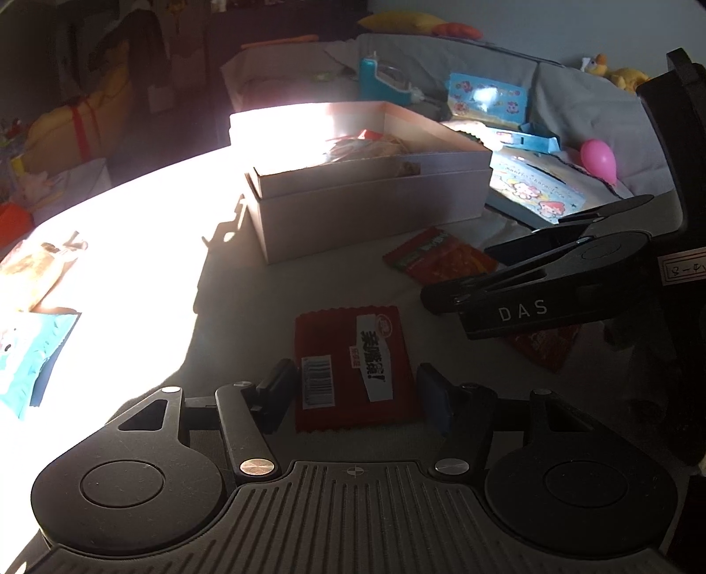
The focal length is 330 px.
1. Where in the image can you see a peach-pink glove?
Can't see any peach-pink glove
2. Locate a pale open box with one point.
(366, 207)
3. Depth of the point at (125, 474) from the viewer? No need to be exact. Say it as you would aloud.
Two inches
4. Which is further into the scene, the point at (318, 235) or the point at (125, 174)?
The point at (125, 174)
